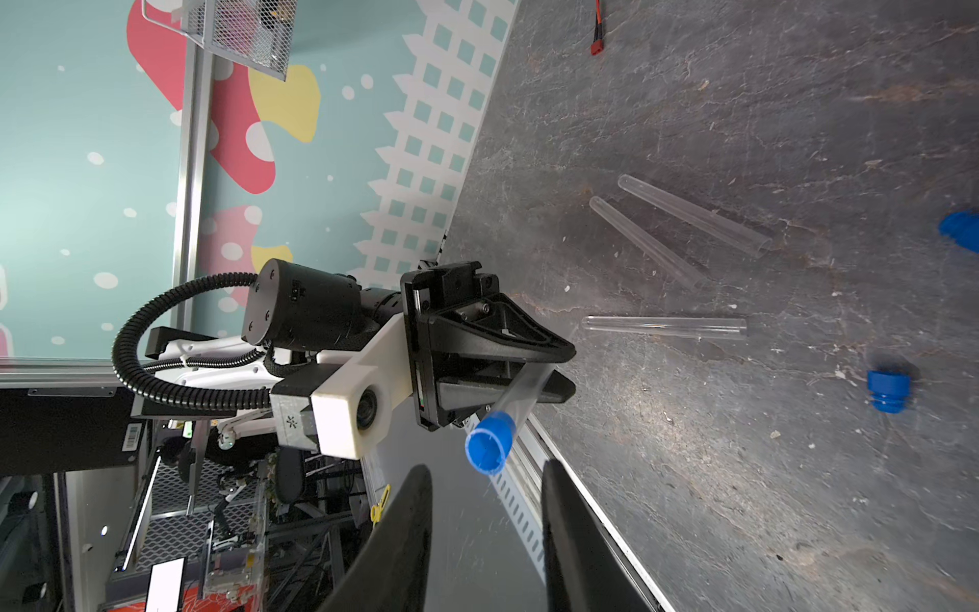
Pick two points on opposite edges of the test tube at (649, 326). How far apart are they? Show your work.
Actual size ≈ 14.8 cm
Opposite edges: (582, 325), (746, 329)
Apparent size = sqrt((746 - 582)^2 + (329 - 325)^2) = 164 px
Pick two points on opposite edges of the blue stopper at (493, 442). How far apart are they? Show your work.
Actual size ≈ 1.6 cm
Opposite edges: (469, 433), (510, 449)
Apparent size = sqrt((510 - 469)^2 + (449 - 433)^2) = 44 px
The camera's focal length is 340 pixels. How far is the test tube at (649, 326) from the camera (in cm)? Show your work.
Distance = focal length * actual size / apparent size = 340 * 14.8 / 164 = 30.7 cm
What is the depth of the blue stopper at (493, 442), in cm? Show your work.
Distance = focal length * actual size / apparent size = 340 * 1.6 / 44 = 12.4 cm
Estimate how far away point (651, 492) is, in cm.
30.5
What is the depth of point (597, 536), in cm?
7.2
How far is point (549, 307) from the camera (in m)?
0.435
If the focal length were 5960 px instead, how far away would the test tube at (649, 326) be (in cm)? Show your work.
Distance = focal length * actual size / apparent size = 5960 * 14.8 / 164 = 537.9 cm
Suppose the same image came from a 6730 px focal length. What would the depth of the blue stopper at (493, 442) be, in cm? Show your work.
Distance = focal length * actual size / apparent size = 6730 * 1.6 / 44 = 244.7 cm
